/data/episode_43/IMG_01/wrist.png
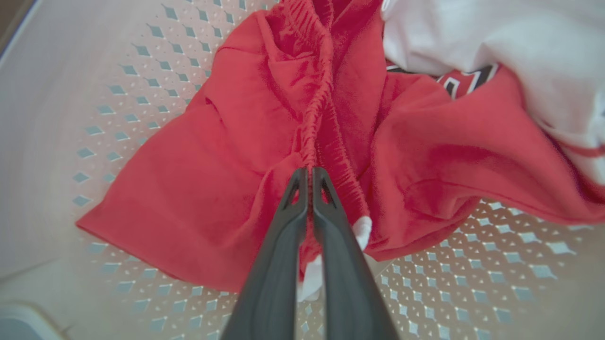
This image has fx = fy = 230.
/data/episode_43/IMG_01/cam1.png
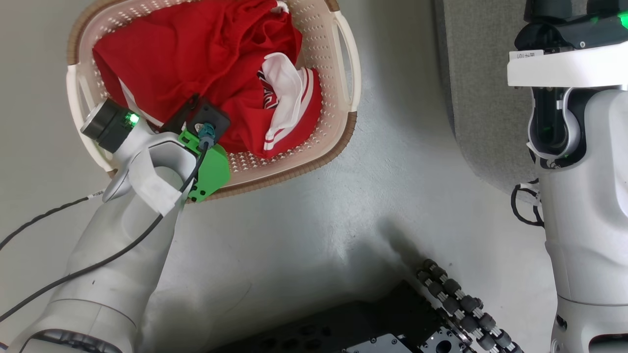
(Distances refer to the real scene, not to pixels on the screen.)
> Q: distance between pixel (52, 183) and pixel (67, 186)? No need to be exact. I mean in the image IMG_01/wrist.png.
6 mm
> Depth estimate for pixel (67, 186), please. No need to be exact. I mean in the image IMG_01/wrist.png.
94 mm
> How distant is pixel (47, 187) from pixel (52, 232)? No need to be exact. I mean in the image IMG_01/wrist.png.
18 mm
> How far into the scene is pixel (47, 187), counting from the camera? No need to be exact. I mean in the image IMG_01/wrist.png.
86 mm
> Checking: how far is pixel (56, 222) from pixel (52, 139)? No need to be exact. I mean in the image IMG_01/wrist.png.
34 mm
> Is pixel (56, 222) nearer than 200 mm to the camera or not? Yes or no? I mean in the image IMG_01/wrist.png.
yes
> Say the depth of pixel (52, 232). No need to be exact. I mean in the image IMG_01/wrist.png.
84 mm
